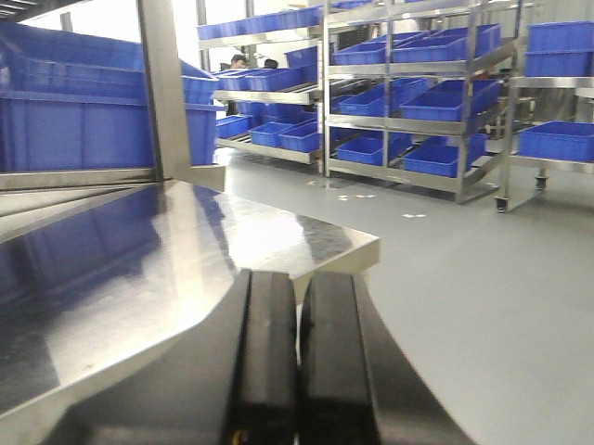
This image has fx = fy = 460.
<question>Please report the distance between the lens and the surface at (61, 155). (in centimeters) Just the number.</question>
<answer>83.0</answer>
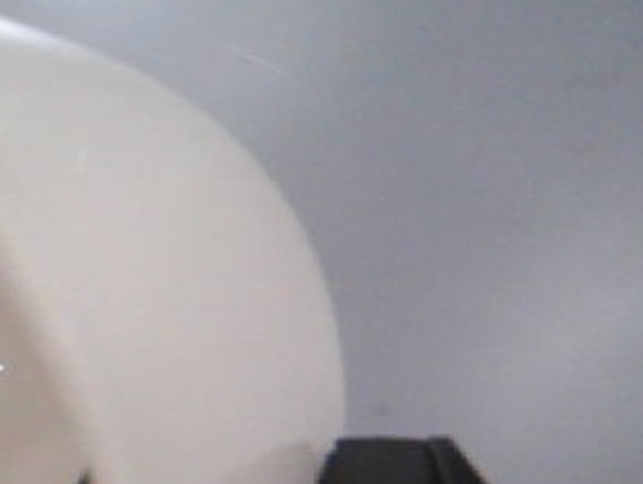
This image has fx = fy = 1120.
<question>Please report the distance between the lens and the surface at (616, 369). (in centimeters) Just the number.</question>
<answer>139.4</answer>
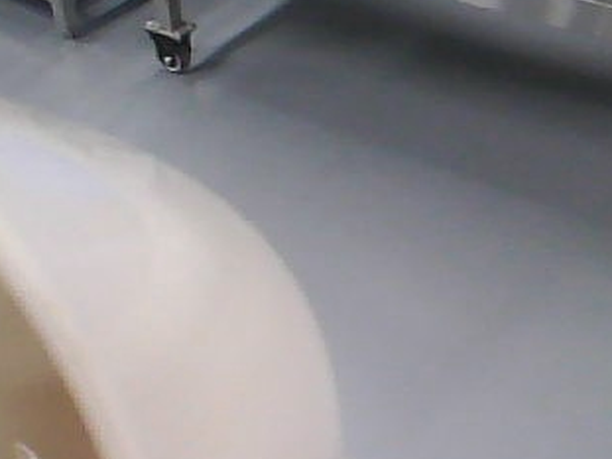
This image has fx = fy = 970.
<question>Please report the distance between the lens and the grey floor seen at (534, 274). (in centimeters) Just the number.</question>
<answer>149.1</answer>
